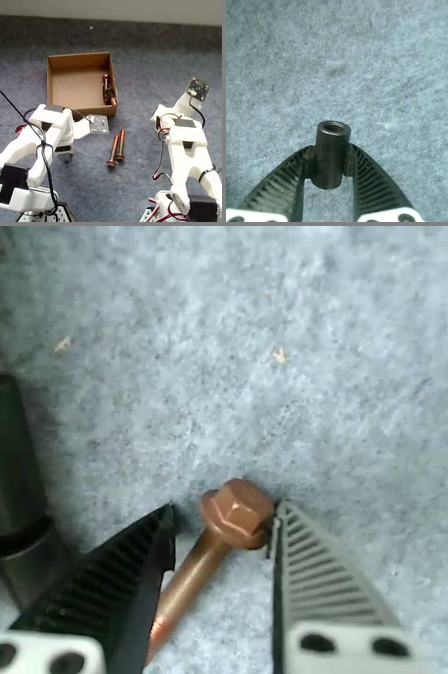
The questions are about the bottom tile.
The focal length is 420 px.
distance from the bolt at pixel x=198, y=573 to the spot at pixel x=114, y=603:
3.6 cm
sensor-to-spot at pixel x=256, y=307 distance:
9.7 cm
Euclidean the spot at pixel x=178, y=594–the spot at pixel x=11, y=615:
5.4 cm
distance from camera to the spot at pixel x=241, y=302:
9.6 cm
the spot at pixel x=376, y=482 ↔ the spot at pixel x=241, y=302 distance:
6.3 cm
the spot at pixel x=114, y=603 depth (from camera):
8.8 cm
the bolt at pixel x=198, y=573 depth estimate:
12.1 cm
